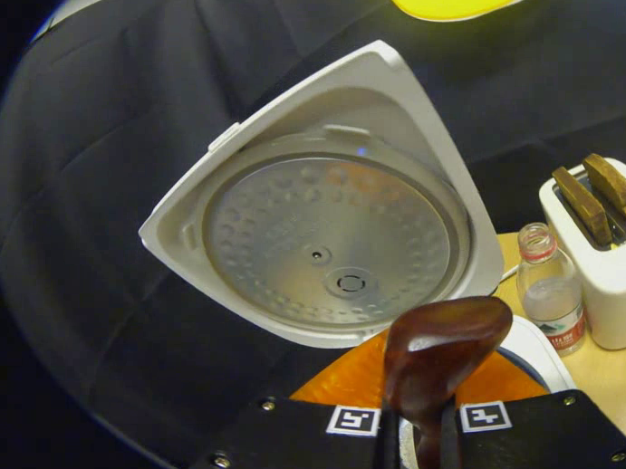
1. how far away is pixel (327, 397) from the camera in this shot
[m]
0.087 metres
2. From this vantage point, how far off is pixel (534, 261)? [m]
0.179 metres
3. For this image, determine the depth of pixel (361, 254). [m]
0.189 metres
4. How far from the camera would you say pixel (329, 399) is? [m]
0.086 metres
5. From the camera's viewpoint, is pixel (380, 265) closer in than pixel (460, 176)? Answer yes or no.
No
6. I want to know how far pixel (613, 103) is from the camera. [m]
0.208 metres
